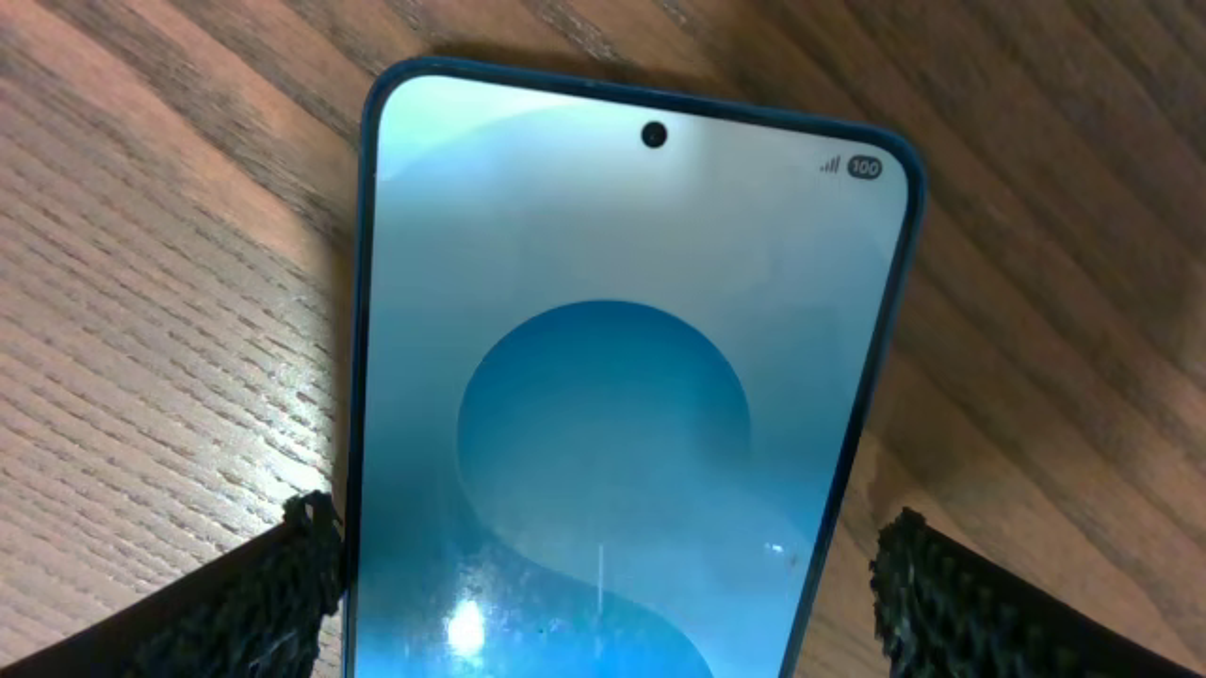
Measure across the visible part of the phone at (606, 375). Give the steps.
Real size ≈ 8.0 cm
Opposite edges: (354, 365), (872, 387)
Size in pixels = √((872 - 354)² + (387 - 365)²) = 518 px
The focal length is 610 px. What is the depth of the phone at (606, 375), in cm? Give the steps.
Depth = focal length × real size / size in pixels = 610 × 8.0 / 518 = 9.4 cm
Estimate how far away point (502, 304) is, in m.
0.090
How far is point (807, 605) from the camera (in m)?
0.106
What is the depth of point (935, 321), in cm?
10.0
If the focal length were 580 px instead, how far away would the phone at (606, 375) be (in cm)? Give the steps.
Depth = focal length × real size / size in pixels = 580 × 8.0 / 518 = 9.0 cm
